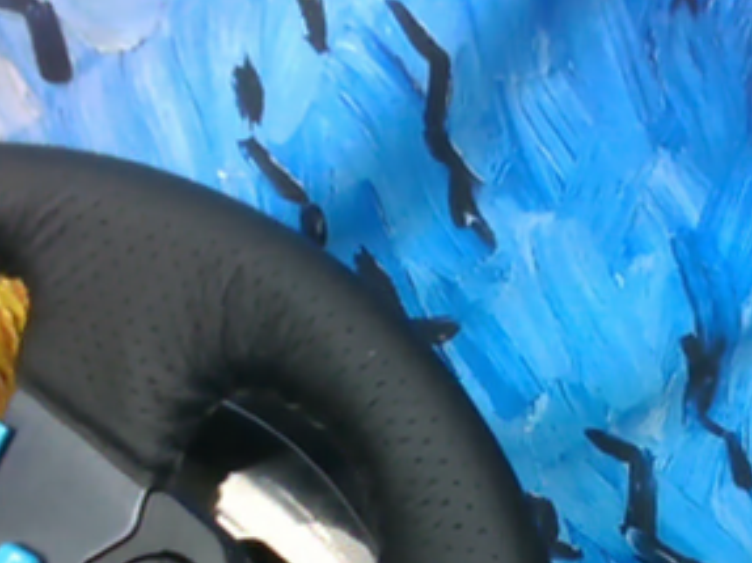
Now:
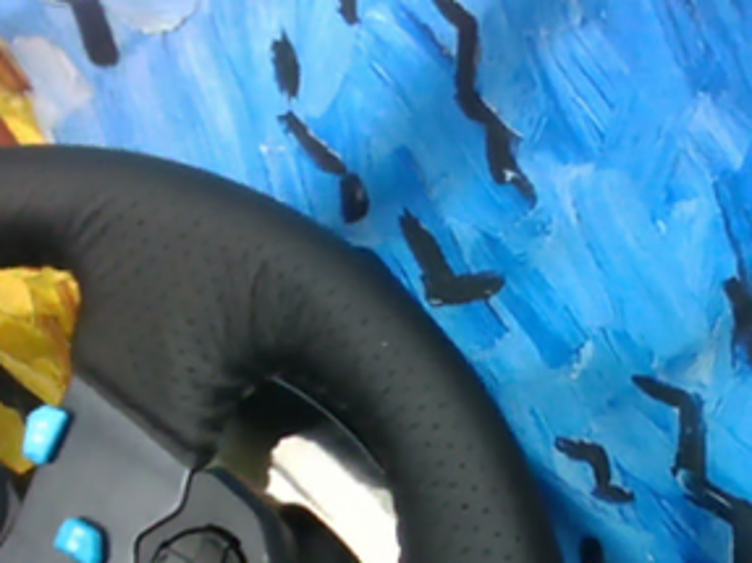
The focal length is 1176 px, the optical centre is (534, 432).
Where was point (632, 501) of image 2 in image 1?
[580, 559]
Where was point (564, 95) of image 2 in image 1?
[528, 143]
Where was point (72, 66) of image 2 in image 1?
[21, 82]
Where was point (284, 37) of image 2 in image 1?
[247, 64]
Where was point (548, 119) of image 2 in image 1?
[511, 165]
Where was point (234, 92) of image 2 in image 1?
[191, 117]
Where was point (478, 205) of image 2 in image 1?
[436, 248]
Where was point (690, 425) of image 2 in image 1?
[640, 481]
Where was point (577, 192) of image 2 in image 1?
[537, 240]
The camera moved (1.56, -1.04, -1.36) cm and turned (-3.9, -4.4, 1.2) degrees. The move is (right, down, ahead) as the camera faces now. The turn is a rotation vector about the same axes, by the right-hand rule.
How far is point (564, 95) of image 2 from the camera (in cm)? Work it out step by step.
In image 1: (528, 143)
Lens distortion: small
With the camera's turn undone = (528, 143) rotated by (3.9, 4.4, -1.2) degrees = (612, 55)
Shift in x = 612 - 564 = 48 px
Pixels from centre = 612 - 534 = 78 px
Depth = (focal length · move right - pixels from centre · move ahead) / shift = (1176 · 1.56 - 78 · (-1.36)) / 48 = (1834.56 - (-106.08)) / 48 = 1940.64 / 48 = 40.4 cm
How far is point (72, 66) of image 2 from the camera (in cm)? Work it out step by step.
In image 1: (21, 82)
Lens distortion: small
With the camera's turn undone = (21, 82) rotated by (3.9, 4.4, -1.2) degrees = (107, 15)
Shift in y = 15 - 66 = -51 px
Pixels from centre = 15 - 432 = -417 px
Depth = (focal length · move down - pixels from centre · move ahead) / shift = (1176 · (-1.04) - (-417) · (-1.36)) / (-51) = (-1223.04 - 567.12) / (-51) = -1790.16 / (-51) = 35.1 cm
